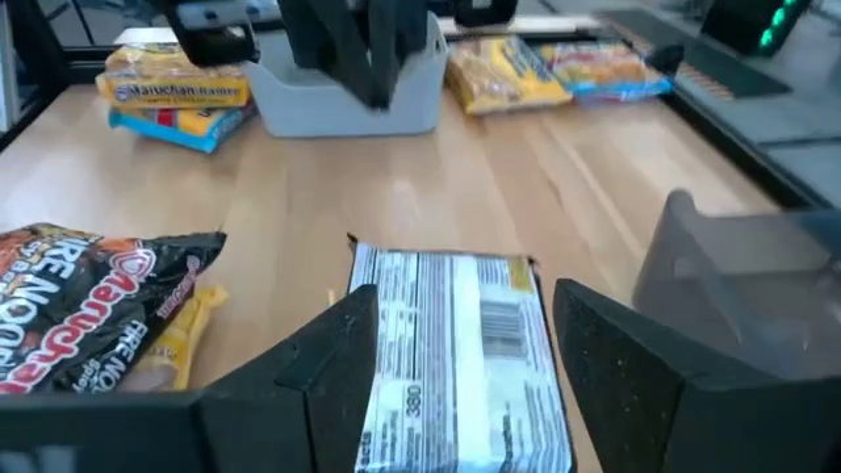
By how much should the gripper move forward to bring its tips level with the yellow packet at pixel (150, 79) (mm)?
312 millimetres
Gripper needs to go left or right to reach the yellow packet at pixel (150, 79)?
left
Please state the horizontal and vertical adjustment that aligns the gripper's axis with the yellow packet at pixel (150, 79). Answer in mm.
left by 252 millimetres, up by 55 millimetres
